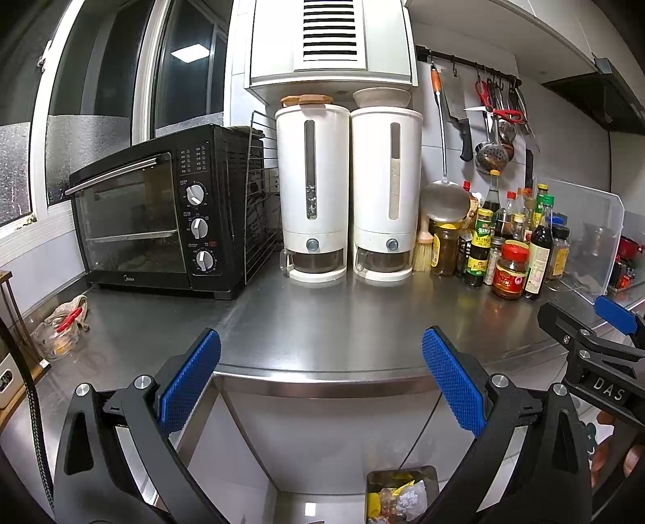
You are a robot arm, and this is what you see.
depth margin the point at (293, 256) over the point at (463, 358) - 512 mm.
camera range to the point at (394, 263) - 573 mm.
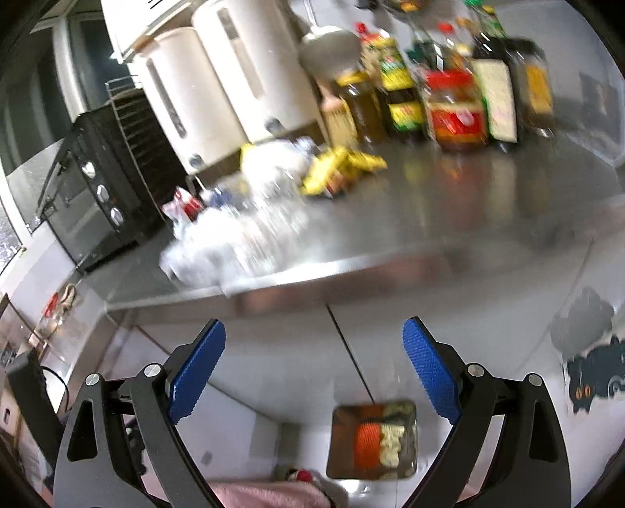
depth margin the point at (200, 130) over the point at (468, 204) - 206 mm.
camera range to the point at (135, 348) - 334 mm.
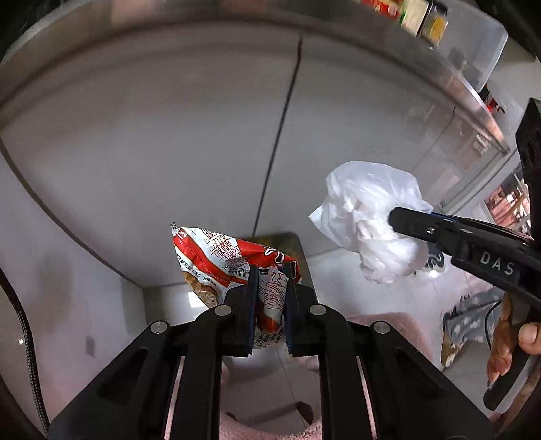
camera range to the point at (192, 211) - 322 mm.
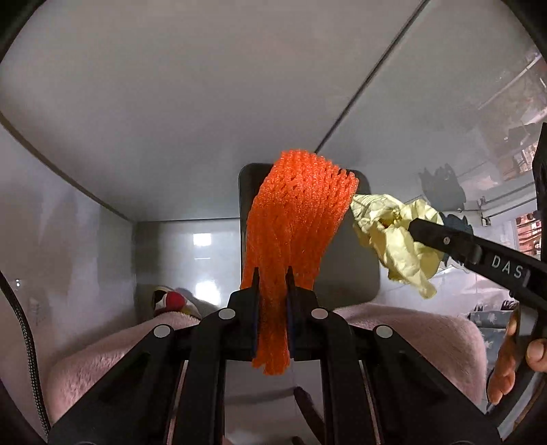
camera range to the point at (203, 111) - 162 mm.
